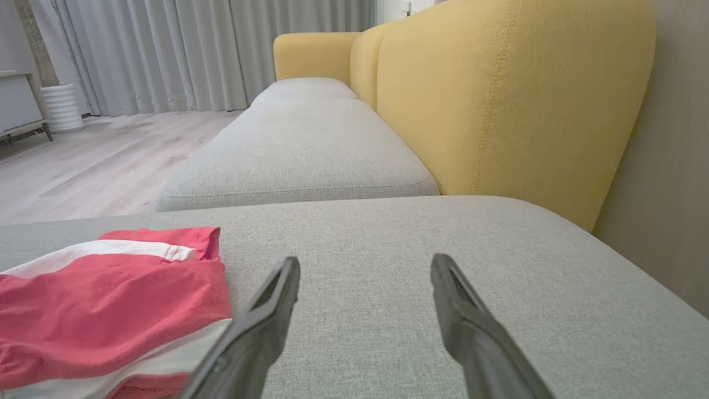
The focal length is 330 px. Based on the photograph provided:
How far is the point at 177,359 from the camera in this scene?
0.171m

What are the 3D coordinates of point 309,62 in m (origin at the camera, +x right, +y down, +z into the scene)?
(-0.346, -1.041, 2.631)

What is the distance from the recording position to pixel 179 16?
10.513ft

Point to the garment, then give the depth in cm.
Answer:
(84, 299), 18.7 cm

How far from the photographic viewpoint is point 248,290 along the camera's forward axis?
261 mm

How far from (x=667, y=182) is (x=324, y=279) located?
62.2 cm

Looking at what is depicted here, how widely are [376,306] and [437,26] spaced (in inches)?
28.60

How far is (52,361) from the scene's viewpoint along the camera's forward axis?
154mm

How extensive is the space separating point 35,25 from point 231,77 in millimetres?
1500

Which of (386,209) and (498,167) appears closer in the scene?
(386,209)

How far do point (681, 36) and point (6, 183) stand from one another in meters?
2.604

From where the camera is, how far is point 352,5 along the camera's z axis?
330.1 centimetres

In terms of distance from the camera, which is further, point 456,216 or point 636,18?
point 636,18

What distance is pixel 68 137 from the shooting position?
2.587m

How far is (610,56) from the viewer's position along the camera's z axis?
516 mm

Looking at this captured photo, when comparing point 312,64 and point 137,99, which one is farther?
point 137,99

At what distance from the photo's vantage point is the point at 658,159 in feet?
1.802

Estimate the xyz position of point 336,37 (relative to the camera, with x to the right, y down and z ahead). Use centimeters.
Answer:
(-13.3, -121.4, 261.6)
